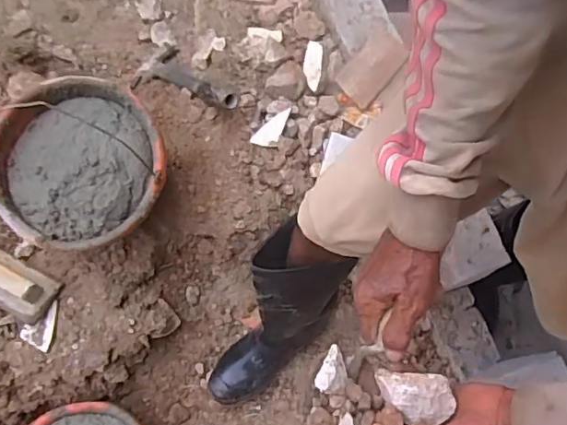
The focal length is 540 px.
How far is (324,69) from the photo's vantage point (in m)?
0.96

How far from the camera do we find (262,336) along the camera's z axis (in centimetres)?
92.6

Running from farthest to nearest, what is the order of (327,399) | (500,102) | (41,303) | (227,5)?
(227,5) > (41,303) > (327,399) > (500,102)

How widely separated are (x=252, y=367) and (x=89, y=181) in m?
0.41

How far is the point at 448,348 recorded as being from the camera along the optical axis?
100.9 centimetres

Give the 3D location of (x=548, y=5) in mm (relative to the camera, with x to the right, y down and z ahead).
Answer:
(177, -137, 364)

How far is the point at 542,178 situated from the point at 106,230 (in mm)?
573

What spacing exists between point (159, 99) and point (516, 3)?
81.8 centimetres

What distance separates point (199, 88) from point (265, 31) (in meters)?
0.17

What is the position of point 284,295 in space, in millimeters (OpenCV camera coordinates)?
(2, 120, 766)

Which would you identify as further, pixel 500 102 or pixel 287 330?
pixel 287 330

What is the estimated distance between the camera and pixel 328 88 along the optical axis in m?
0.99

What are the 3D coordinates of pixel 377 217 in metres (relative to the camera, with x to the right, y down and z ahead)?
(0.098, 0.006, 0.555)

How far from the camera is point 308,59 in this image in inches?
38.80

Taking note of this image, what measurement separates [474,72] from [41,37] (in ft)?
3.54

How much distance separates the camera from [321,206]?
0.57 metres

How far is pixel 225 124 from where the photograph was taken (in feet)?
3.19

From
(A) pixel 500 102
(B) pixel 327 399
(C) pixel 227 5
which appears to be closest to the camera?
(A) pixel 500 102

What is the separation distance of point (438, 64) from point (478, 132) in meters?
0.06

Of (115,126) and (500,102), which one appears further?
(115,126)

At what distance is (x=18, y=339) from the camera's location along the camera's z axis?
0.89 m

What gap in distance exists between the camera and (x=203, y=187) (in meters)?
0.94

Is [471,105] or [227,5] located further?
[227,5]
